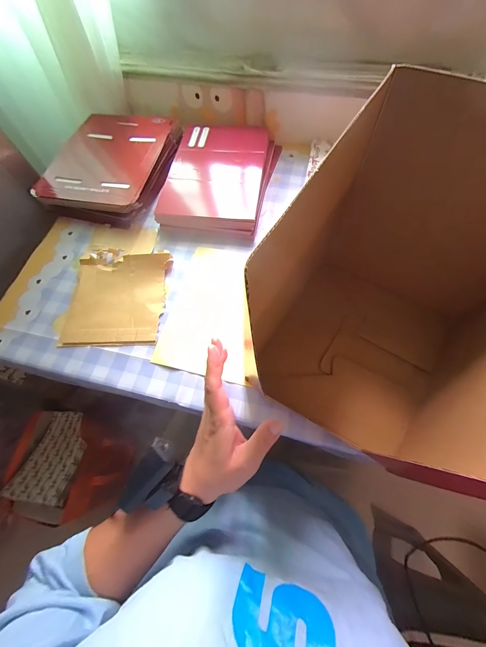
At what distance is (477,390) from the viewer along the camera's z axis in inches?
8.85

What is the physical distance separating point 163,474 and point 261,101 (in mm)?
656

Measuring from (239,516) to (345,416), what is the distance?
18.7 centimetres

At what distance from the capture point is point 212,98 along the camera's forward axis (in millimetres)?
516

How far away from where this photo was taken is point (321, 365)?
1.113 feet

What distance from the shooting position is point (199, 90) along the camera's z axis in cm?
50.8

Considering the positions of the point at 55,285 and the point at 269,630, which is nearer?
the point at 269,630

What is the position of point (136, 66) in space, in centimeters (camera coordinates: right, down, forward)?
(-21.4, -51.9, 51.1)

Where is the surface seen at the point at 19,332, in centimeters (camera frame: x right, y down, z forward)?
(-33.9, 1.4, 38.4)

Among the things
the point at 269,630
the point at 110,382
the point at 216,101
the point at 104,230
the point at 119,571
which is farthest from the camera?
the point at 216,101

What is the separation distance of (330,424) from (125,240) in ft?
1.51

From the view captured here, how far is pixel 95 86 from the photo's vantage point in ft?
1.78

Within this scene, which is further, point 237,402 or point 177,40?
point 177,40

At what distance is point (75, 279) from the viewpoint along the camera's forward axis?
431mm

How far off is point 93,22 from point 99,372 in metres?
0.61

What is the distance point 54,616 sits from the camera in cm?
21.9

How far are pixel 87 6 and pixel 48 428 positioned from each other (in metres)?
1.06

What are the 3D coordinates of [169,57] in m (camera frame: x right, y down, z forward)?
(-0.162, -0.586, 0.557)

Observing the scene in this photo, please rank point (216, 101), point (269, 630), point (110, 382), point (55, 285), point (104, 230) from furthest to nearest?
1. point (216, 101)
2. point (104, 230)
3. point (55, 285)
4. point (110, 382)
5. point (269, 630)

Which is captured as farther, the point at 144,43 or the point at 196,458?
the point at 144,43

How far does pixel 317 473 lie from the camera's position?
18.40 inches

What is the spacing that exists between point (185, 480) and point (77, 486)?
0.64 metres

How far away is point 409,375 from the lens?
0.32 m
